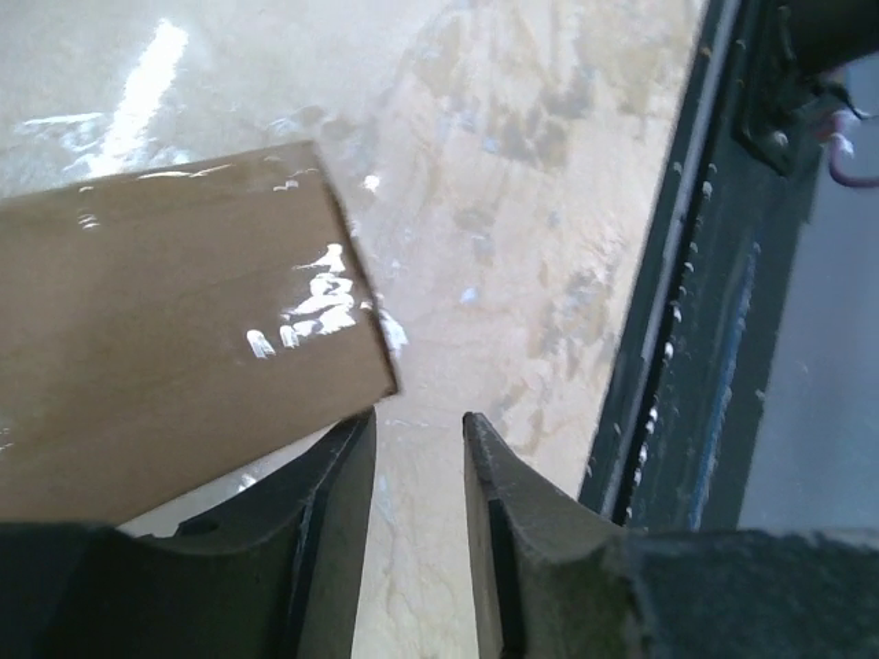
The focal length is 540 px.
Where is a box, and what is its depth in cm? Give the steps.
Location: (190, 328)
Endpoints: (145, 173), (204, 481)
Span in the image = sqrt((204 - 145)**2 + (481 - 173)**2) = 314 px
Real span ~ 6.0 cm
Depth = focal length * real span / span in the image = 540 * 6.0 / 314 = 10.3 cm
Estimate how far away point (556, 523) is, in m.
0.074
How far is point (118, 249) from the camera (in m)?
0.096
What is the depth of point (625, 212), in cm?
32.0
